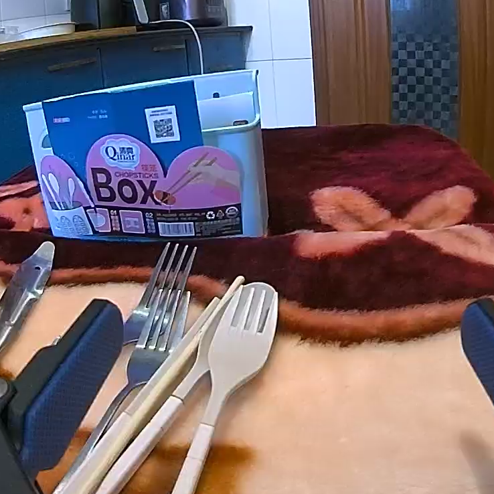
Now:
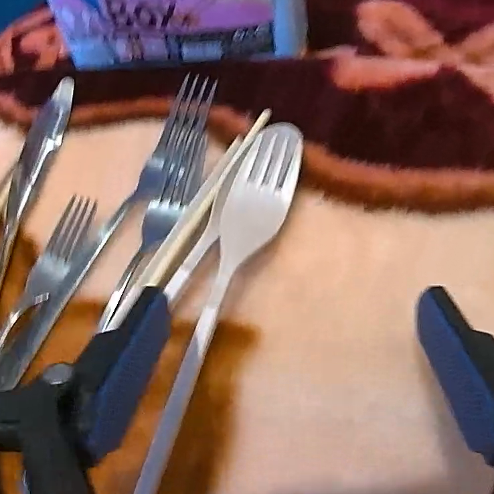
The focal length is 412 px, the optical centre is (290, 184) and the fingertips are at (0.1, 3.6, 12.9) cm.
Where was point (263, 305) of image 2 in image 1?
[254, 428]
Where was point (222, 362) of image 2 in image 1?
[219, 479]
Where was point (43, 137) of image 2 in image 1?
[24, 287]
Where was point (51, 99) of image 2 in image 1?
[31, 257]
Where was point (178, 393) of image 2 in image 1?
out of view
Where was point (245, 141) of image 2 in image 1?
[225, 296]
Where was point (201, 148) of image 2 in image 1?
[183, 304]
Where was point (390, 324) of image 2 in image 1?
[379, 429]
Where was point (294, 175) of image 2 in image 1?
[273, 321]
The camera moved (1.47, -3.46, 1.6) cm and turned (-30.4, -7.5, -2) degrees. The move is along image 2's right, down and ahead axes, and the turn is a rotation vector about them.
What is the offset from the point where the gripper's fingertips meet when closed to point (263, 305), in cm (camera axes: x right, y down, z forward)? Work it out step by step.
In image 1: (254, 428)
Lens distortion: too large to triangulate
Depth by eye: about 14.8 cm
Right of the camera: about -1.0 cm
Down from the camera: about 4.5 cm
From the fingertips = (right, down, depth) - fingertips = (-1.0, 4.5, 14.8) - (0.1, 3.6, 12.9) = (-1.1, 0.9, 1.9) cm
Would the fingertips close on that exact spot? no
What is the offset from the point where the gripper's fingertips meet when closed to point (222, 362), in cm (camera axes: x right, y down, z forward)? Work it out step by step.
In image 1: (219, 479)
Lens distortion: too large to triangulate
Depth by eye: about 13.5 cm
Right of the camera: about -2.4 cm
Down from the camera: about 6.3 cm
From the fingertips = (right, down, depth) - fingertips = (-2.4, 6.3, 13.5) - (0.1, 3.6, 12.9) = (-2.5, 2.7, 0.6) cm
Would the fingertips close on that exact spot? no
